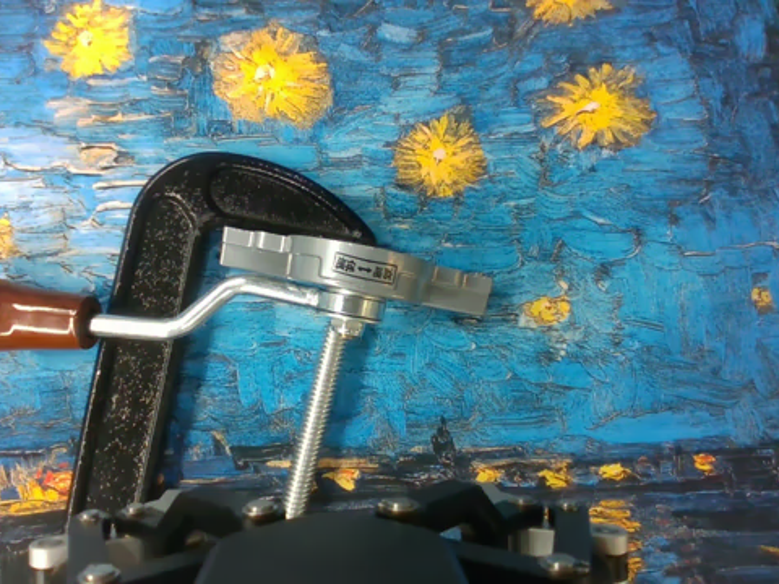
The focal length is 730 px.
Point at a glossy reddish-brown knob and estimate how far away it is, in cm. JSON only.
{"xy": [2, 315], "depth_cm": 37.9}
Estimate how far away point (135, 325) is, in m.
0.380
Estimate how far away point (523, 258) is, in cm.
42.3
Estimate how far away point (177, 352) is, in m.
0.409
